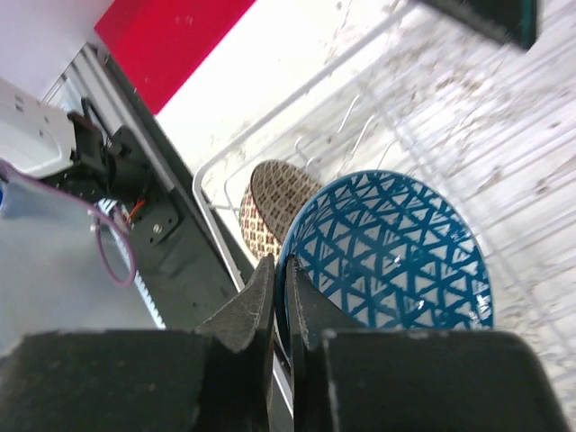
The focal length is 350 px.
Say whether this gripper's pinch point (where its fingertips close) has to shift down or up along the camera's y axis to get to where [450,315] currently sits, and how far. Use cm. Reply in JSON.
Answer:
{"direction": "down", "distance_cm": 3.7}

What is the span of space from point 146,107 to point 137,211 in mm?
166

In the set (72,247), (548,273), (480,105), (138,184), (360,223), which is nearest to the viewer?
(360,223)

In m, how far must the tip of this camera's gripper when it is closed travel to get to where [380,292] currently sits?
0.088

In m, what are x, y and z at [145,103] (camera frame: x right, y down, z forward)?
(-0.217, -0.175, 0.537)

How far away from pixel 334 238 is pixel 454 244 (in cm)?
7.4

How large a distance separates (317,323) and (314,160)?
1.106 ft

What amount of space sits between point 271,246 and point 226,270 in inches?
7.05

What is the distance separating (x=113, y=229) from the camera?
524mm

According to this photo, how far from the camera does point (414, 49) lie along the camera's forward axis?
0.372 metres

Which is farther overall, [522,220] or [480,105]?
[480,105]

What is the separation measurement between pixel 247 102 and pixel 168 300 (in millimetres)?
279

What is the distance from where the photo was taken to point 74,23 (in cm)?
58.7

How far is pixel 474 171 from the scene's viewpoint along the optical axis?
0.332 metres

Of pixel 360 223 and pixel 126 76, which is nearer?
pixel 360 223

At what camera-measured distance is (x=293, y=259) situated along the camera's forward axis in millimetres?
139

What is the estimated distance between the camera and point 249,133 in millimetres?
358

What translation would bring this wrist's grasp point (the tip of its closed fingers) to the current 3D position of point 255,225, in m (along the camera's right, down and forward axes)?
(-0.023, -0.014, 0.127)

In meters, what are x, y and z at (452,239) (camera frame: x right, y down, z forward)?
(0.099, 0.014, 0.209)

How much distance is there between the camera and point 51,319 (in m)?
0.558

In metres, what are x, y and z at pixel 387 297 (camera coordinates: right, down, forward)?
(0.061, 0.048, 0.210)

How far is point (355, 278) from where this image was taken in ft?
0.683

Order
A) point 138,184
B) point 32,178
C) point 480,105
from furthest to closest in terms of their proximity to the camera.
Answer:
point 138,184 > point 32,178 > point 480,105

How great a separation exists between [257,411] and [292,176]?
294 millimetres

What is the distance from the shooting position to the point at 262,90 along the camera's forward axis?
0.449m

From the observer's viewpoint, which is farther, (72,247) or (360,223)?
(72,247)

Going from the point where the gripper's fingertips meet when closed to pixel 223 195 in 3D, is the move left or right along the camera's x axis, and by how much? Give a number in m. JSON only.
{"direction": "left", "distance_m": 0.079}
